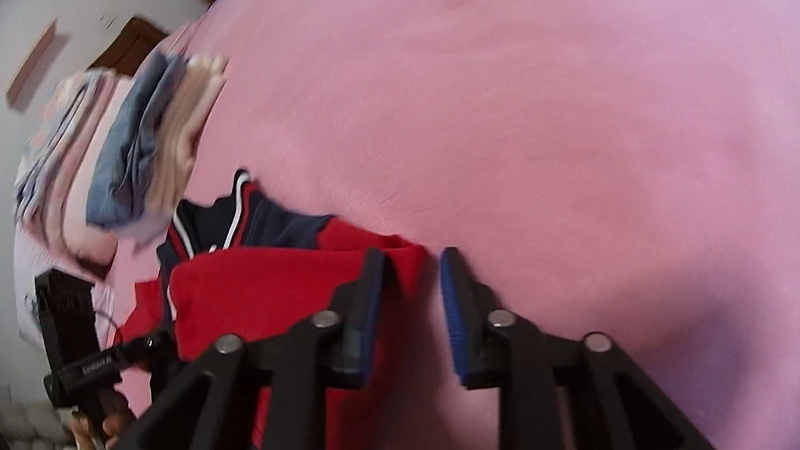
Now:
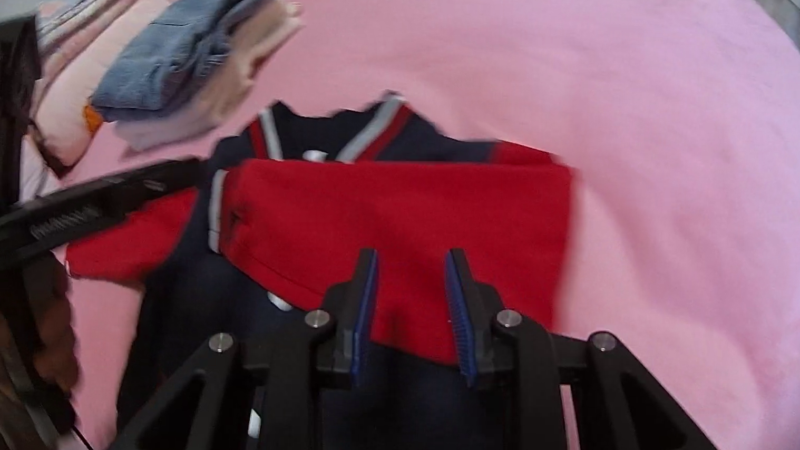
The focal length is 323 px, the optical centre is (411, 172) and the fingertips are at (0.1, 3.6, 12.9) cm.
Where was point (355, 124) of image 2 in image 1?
[230, 210]
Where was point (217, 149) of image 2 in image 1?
[159, 255]
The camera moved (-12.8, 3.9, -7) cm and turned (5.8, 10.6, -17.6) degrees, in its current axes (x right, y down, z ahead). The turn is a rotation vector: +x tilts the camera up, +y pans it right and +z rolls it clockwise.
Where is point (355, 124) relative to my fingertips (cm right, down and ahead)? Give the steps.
In image 1: (230, 210)
Lens distortion: too large to triangulate
Depth ≈ 24.6 cm
Right of the camera = (x - centre x) × depth / focal length = (355 - 411) × 24.6 / 323 = -4.3 cm
Down from the camera = (y - centre y) × depth / focal length = (124 - 172) × 24.6 / 323 = -3.7 cm
From the fingertips = (right, down, depth) - fingertips = (-4.3, -3.7, 24.6) - (0.1, 3.6, 12.9) = (-4.4, -7.3, 11.7) cm
Would closing now pinch that exact spot? no
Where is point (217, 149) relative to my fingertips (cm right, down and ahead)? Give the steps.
In image 1: (159, 255)
Lens distortion: too large to triangulate
Depth ≈ 25.1 cm
Right of the camera ≈ -17.4 cm
Down from the camera ≈ -2.1 cm
From the fingertips = (right, down, depth) - fingertips = (-17.4, -2.1, 25.1) - (0.1, 3.6, 12.9) = (-17.5, -5.7, 12.2) cm
Would closing now pinch that exact spot? no
